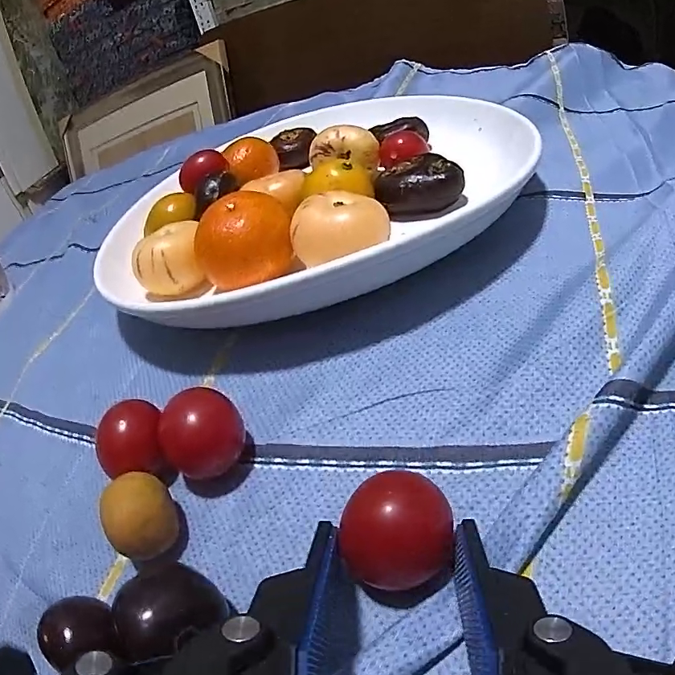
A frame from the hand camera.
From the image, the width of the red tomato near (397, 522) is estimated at 2.7 cm.
